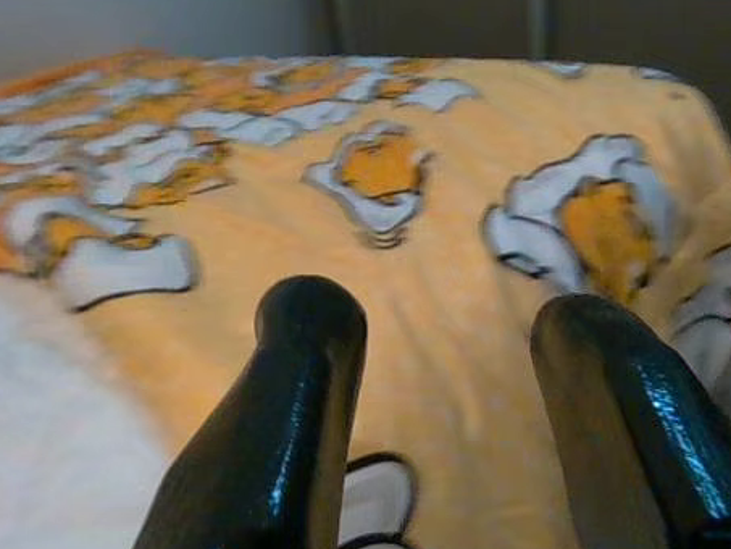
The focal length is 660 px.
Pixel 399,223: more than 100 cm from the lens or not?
no

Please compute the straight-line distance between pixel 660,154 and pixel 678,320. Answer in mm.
186

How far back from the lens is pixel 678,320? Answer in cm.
69.6

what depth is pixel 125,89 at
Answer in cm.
120.5

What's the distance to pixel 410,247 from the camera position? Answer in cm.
52.2

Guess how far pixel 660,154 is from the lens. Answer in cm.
72.0

